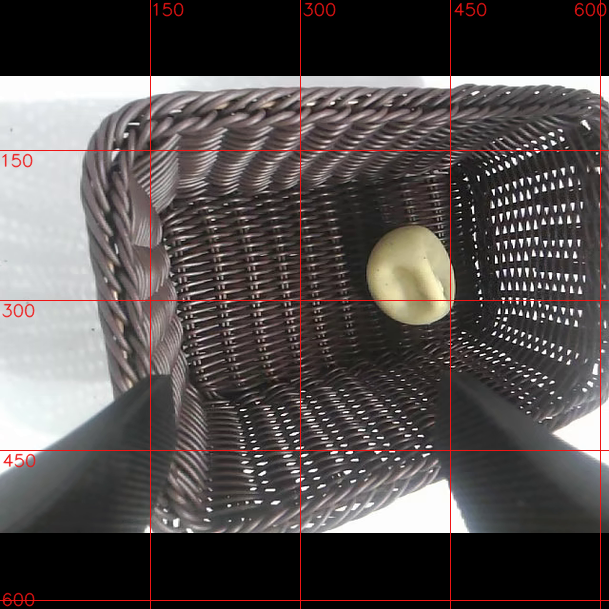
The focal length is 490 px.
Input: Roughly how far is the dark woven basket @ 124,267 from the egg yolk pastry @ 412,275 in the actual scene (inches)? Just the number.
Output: 7.5
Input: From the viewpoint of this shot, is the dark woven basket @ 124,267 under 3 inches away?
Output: no
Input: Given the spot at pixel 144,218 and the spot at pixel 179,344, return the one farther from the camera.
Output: spot at pixel 179,344
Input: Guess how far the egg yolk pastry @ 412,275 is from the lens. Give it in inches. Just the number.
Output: 12.4
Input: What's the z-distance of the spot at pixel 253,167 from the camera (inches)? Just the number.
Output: 10.2
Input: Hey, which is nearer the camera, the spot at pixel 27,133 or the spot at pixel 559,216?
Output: spot at pixel 27,133
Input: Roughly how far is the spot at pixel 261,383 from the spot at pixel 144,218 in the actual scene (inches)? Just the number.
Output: 5.6
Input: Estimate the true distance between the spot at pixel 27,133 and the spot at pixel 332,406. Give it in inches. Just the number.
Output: 8.8
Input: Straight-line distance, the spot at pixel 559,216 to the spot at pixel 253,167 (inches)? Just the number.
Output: 7.7
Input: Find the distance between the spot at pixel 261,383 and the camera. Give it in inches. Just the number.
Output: 12.3
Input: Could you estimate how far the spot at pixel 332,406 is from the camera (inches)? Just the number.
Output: 11.6
